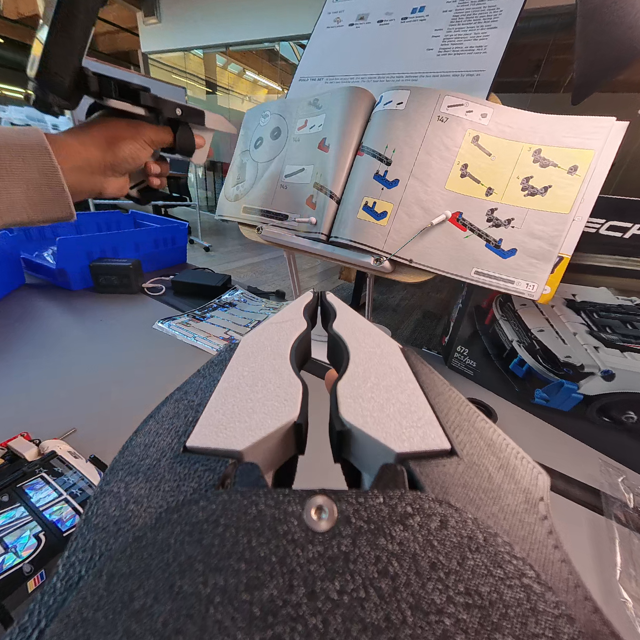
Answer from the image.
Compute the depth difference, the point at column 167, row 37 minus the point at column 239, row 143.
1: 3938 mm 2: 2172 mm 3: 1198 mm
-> 1
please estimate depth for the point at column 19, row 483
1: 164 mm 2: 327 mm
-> 1
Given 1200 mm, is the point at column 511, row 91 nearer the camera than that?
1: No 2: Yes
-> 1
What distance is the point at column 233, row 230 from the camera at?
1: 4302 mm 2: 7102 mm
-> 1
